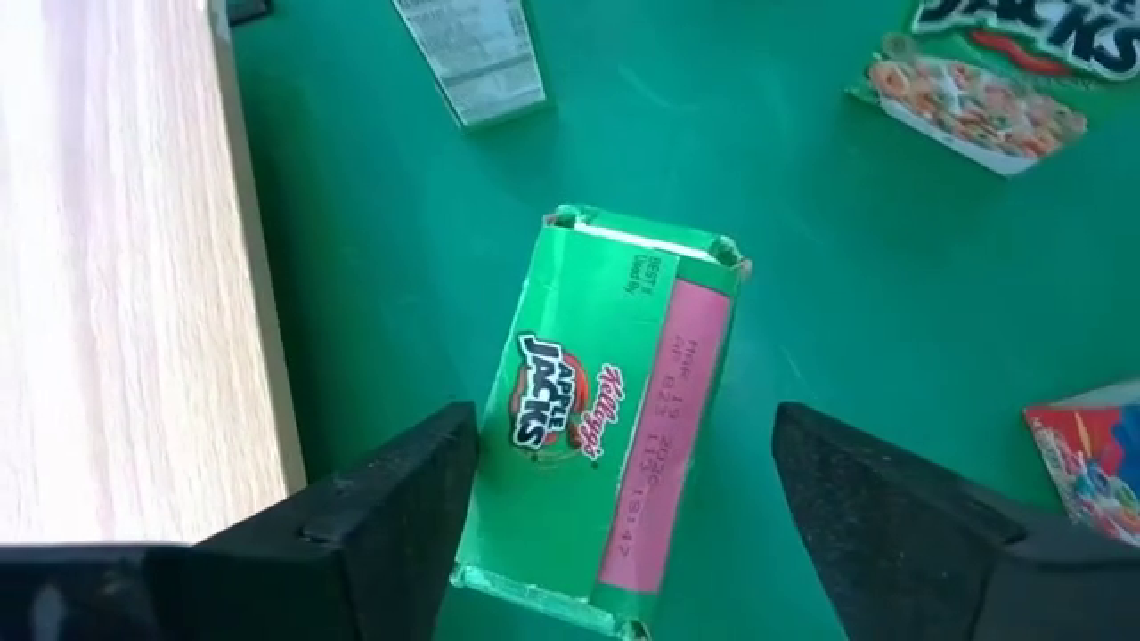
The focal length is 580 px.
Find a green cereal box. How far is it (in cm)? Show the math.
Location: (608, 374)
Endpoints: (494, 389), (693, 443)
Size in pixels = sqrt((693 - 494)**2 + (443 - 389)**2) = 206 px
Actual size ~ 3.8 cm
Distance from the camera = focal length * actual size / size in pixels = 580 * 3.8 / 206 = 10.7 cm
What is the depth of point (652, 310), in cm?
10.4
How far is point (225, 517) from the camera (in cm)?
18.8
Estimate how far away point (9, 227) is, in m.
0.211
